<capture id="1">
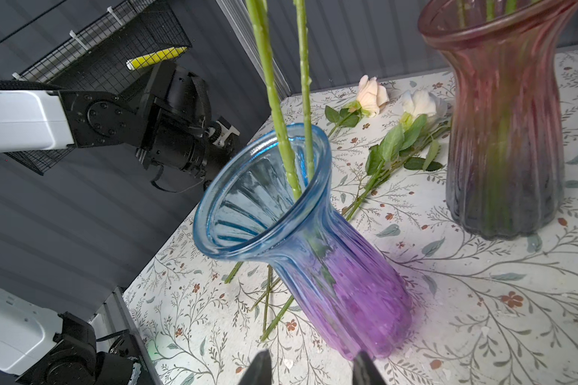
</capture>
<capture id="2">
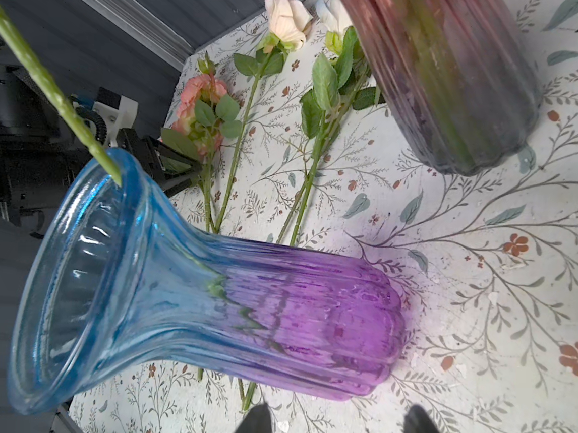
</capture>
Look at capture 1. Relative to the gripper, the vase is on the right.
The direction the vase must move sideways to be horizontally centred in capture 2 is right.
